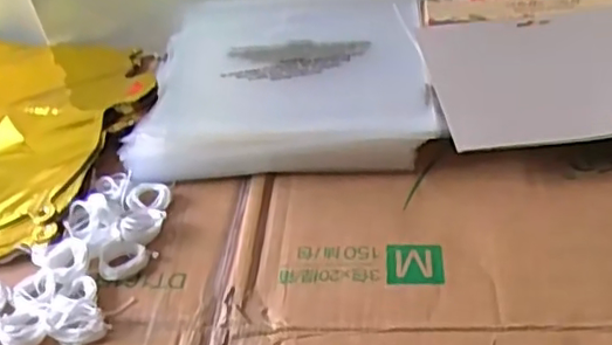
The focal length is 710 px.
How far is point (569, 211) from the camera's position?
0.449 m

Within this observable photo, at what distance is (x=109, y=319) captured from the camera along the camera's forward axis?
0.416 metres

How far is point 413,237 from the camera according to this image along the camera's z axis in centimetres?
44.6

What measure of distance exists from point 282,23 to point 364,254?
28.1 cm

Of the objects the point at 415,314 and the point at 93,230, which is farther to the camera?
the point at 93,230

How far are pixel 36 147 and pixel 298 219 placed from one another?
22.9 centimetres

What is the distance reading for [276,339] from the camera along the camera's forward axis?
392 mm

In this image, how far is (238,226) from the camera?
0.476 metres

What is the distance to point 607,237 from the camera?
42.6 centimetres

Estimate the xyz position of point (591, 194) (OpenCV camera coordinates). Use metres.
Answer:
(0.186, 0.015, 0.459)

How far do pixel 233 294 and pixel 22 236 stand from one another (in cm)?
15.5

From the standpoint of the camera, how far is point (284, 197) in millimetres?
492

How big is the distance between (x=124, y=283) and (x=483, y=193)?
0.241m

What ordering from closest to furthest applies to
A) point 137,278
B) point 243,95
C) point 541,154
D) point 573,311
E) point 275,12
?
point 573,311, point 137,278, point 541,154, point 243,95, point 275,12

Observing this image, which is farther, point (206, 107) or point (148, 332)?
point (206, 107)

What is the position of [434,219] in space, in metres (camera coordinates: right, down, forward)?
(0.083, 0.030, 0.457)

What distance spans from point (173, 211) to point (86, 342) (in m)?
0.120

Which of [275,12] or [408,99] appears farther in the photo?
[275,12]

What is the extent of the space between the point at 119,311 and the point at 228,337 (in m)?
0.073

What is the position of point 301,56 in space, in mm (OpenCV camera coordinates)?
(-4, -96, 585)

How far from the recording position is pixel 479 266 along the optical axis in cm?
42.0

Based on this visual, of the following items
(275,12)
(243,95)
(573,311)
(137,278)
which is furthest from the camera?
(275,12)

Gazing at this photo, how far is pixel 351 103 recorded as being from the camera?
0.523 meters
